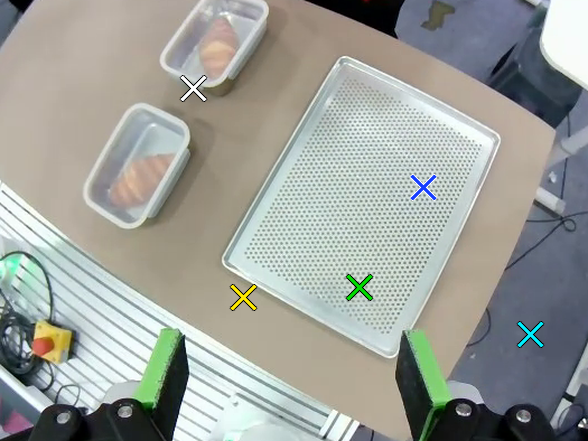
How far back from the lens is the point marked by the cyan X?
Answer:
around 138.5 centimetres
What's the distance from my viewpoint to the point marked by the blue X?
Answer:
around 62.1 centimetres
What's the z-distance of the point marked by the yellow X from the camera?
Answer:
around 62.2 centimetres
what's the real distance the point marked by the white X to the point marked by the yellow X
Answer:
around 37.6 centimetres
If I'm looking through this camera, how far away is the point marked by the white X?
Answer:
around 68.4 centimetres
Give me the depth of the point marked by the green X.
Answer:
around 60.7 centimetres
